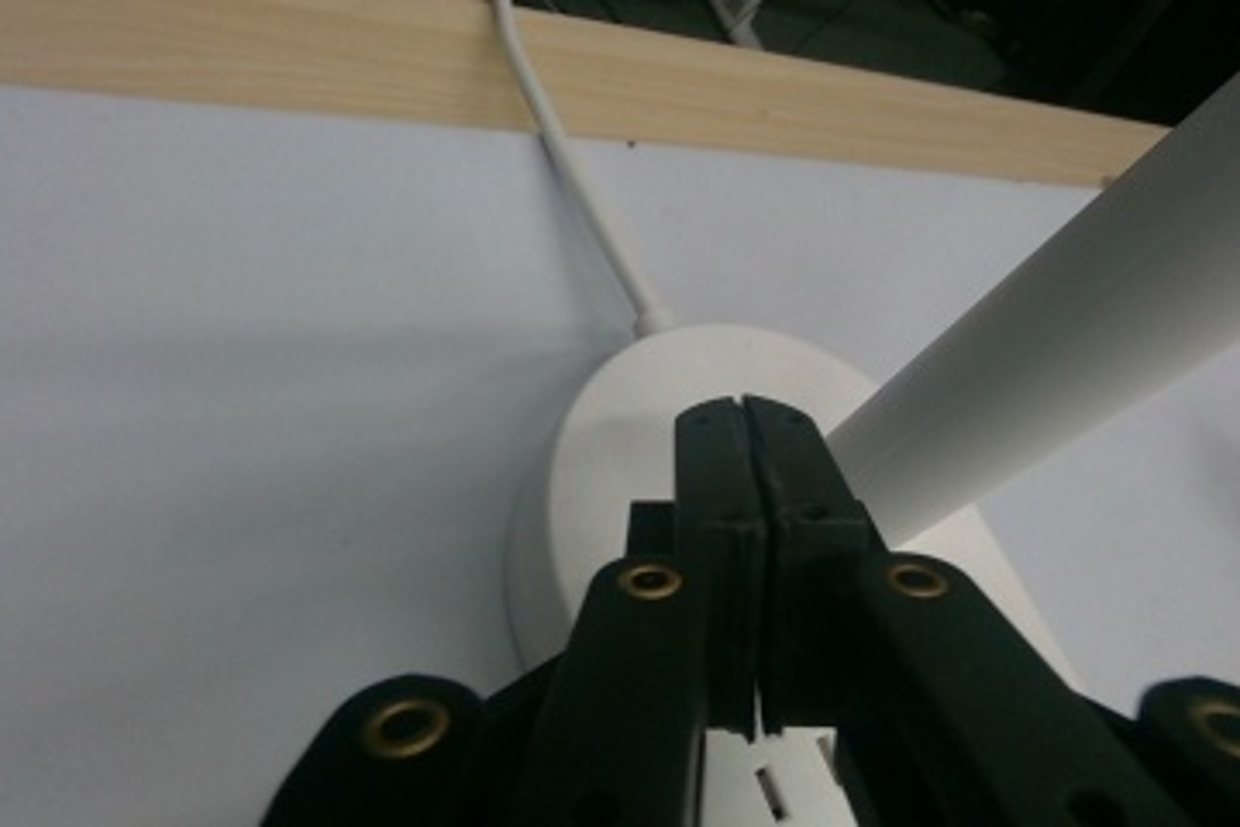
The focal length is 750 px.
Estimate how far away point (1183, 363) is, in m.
0.083
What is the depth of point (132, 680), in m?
0.116
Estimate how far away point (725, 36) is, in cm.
178.1
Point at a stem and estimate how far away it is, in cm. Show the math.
Location: (1128, 287)
Edge pixels: (1089, 207), (1213, 350)
Size in pixels = sqrt((1213 - 1089)^2 + (350 - 207)^2) = 189 px
Real size ≈ 2.0 cm
Distance from the camera = focal length * real size / size in pixels = 750 * 2.0 / 189 = 7.9 cm
